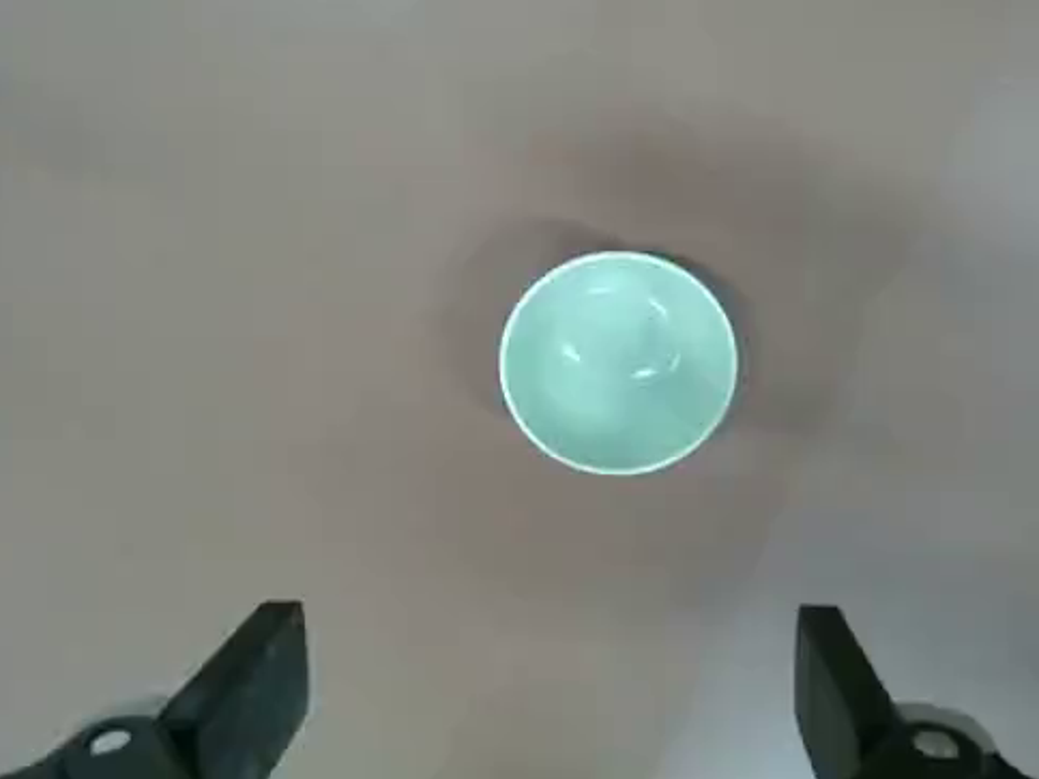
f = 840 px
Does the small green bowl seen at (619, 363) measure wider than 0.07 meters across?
yes

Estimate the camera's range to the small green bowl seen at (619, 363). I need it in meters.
0.458 meters

